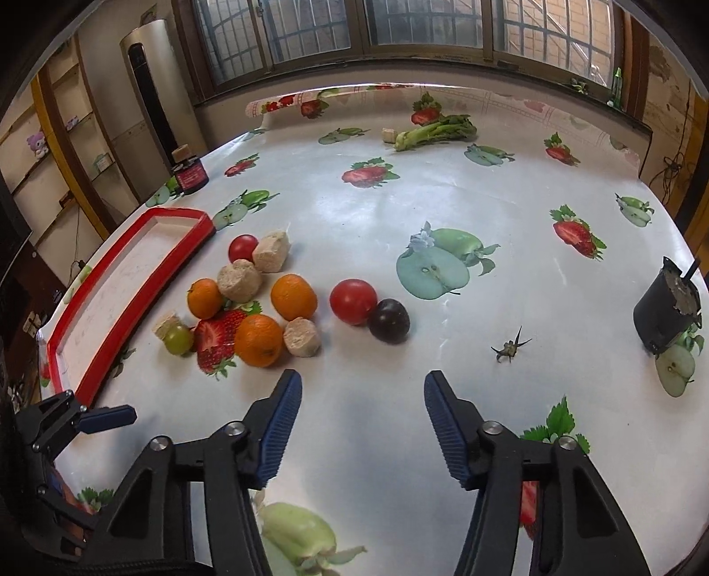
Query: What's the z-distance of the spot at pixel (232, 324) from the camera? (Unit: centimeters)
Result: 21.0
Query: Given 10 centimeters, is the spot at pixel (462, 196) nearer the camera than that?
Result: no
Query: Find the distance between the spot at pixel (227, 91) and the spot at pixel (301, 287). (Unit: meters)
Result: 2.001
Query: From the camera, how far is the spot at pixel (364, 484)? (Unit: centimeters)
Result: 13.1
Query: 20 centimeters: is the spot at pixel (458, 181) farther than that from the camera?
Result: yes
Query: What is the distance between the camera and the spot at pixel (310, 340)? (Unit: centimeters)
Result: 17.2
